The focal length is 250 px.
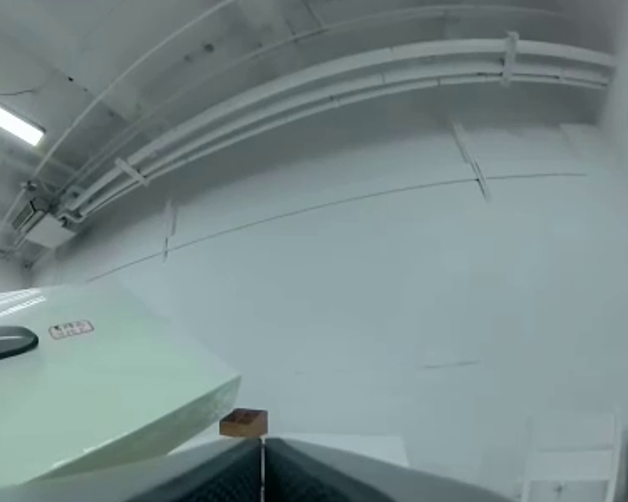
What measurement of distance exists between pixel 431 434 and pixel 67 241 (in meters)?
4.70

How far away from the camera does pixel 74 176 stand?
2135 mm

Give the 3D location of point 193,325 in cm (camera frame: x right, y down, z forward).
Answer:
(-82.5, 49.5, 155.3)

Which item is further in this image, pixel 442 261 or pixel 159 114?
pixel 159 114

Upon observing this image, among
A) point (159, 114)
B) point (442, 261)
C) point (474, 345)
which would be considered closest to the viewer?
point (474, 345)

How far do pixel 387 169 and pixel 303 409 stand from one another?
1529 mm

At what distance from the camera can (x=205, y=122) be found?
1612 mm

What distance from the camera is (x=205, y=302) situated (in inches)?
63.26

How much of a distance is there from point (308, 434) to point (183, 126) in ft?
6.92

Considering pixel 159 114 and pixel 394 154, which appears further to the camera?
pixel 159 114

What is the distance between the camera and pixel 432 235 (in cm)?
142.0

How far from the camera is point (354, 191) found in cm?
166.4

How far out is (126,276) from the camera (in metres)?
1.97

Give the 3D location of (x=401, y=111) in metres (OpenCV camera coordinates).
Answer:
(0.663, -1.048, 1.869)

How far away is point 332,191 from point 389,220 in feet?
1.37

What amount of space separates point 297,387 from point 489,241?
131.9cm

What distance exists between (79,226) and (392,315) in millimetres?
3810

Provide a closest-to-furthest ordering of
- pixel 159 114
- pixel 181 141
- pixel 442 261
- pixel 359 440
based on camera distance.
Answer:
1. pixel 359 440
2. pixel 442 261
3. pixel 181 141
4. pixel 159 114

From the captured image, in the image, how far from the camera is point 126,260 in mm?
2061

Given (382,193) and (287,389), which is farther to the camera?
(382,193)

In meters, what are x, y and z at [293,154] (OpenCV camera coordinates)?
(-0.135, -0.736, 1.949)

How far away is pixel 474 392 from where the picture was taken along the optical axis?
1.03m

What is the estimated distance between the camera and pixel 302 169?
6.102ft
